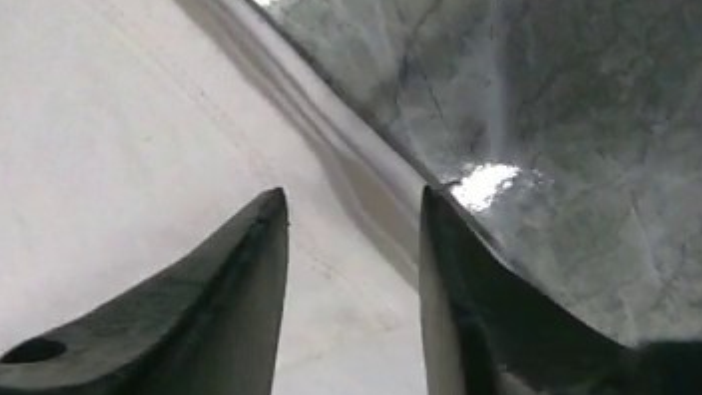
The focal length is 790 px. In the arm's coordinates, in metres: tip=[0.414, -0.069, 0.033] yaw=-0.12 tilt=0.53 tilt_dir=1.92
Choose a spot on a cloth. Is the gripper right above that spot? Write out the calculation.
Cloth: pixel (28, 100)
Going straight down, the gripper lands at: (377, 169)
Offset right in the picture: about -0.082 m
Offset up in the picture: about 0.007 m
Picture right, in the arm's axes = (cos(yaw), sin(yaw)) = (cos(-0.12), sin(-0.12)) = (0.993, -0.120)
Picture up, in the arm's axes = (-sin(yaw), cos(yaw)) = (0.120, 0.993)
Move = offset right * picture right + offset up * picture up = -0.082 * (0.993, -0.120) + 0.007 * (0.120, 0.993) = (-0.081, 0.017) m
New position = tip + move = (0.414, -0.069) + (-0.081, 0.017) = (0.333, -0.052) m
Distance to move = sqrt((-0.081)^2 + 0.017^2) = 0.083 m
Lined up (within 0.02 m)? 0.083 >= 0.02, so no
